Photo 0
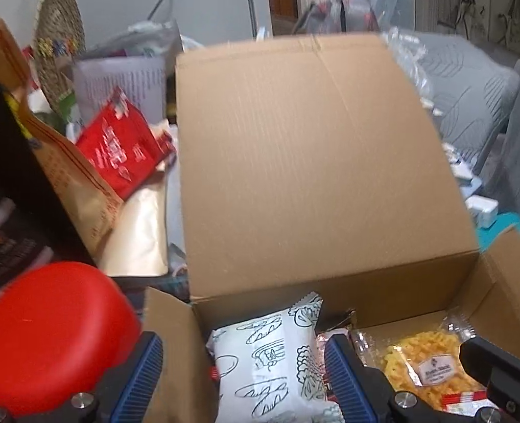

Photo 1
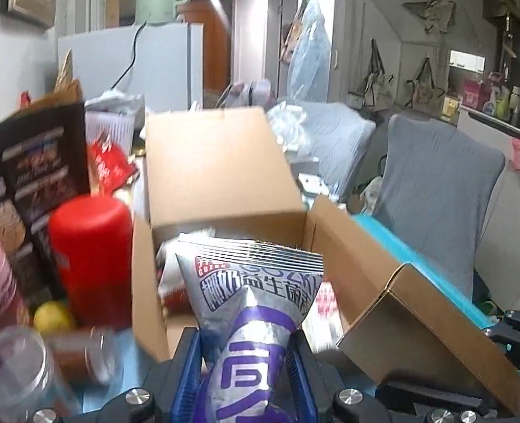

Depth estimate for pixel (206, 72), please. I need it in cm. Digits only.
371
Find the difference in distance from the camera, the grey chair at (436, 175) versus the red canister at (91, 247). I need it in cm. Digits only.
67
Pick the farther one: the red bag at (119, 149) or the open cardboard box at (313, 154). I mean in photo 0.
red bag
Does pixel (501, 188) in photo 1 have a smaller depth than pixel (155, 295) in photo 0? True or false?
False
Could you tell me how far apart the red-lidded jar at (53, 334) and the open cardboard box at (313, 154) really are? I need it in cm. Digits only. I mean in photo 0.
21
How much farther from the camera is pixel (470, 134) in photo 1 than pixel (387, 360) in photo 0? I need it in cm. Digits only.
129
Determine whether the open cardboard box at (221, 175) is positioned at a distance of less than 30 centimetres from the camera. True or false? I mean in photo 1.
False
